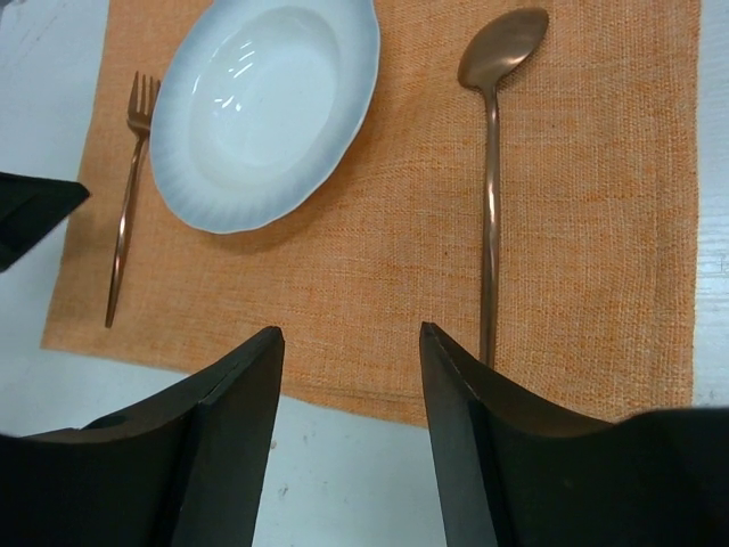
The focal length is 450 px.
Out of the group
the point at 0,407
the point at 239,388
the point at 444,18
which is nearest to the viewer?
the point at 239,388

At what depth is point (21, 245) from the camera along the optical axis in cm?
27.8

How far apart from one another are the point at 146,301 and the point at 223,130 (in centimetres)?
14.0

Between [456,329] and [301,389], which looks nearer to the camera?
[456,329]

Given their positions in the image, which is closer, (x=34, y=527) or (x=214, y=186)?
(x=34, y=527)

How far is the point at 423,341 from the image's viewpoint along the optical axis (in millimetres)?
134

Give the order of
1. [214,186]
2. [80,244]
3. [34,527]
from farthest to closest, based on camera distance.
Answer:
[80,244] → [214,186] → [34,527]

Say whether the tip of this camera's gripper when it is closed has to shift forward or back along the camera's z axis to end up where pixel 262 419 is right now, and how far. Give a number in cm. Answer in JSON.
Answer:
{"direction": "back", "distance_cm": 3.3}

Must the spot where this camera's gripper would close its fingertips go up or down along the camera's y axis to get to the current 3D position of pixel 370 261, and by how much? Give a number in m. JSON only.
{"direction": "up", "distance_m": 0.027}

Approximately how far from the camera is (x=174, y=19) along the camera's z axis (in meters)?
0.385

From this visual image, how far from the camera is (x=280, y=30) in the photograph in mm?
296

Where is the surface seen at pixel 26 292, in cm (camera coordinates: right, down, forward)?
(-33.5, 1.5, 43.8)

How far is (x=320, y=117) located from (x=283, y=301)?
0.382 ft

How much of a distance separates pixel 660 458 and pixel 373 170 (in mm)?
233

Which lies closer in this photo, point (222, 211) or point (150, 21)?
point (222, 211)

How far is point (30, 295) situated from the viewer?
43.5 centimetres

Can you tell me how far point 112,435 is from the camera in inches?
2.44

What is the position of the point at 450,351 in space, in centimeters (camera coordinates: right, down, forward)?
(2.1, 1.9, 11.4)

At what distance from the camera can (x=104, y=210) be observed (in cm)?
38.0

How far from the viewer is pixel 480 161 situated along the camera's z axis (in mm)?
224

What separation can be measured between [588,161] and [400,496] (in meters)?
0.187

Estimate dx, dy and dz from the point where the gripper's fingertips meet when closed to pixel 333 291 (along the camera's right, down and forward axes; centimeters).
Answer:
(-1.4, -1.1, 10.3)

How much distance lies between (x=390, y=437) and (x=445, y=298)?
0.269 ft

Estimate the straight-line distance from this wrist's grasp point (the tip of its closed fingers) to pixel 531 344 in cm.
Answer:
9.6

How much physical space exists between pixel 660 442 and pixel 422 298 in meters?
0.197

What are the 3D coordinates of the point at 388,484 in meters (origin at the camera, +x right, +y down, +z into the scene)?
(0.012, 0.109, 0.236)

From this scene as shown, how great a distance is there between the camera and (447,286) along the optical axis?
22.4 centimetres
